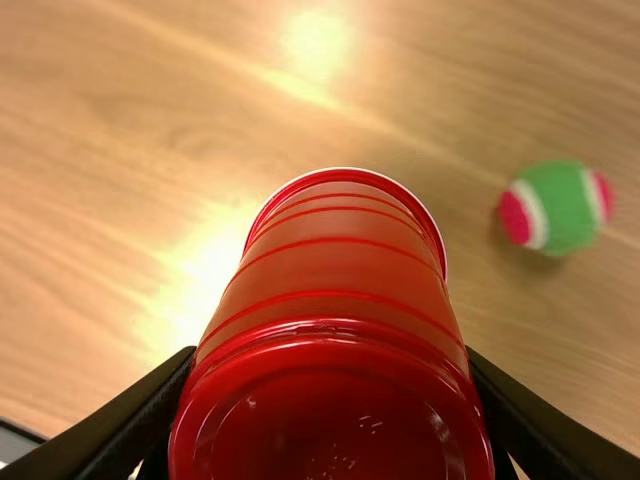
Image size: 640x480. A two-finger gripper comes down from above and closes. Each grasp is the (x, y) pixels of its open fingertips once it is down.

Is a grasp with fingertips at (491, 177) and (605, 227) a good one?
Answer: Yes

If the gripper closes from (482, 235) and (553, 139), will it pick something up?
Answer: No

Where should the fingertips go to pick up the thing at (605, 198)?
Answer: [[544, 268], [545, 149]]

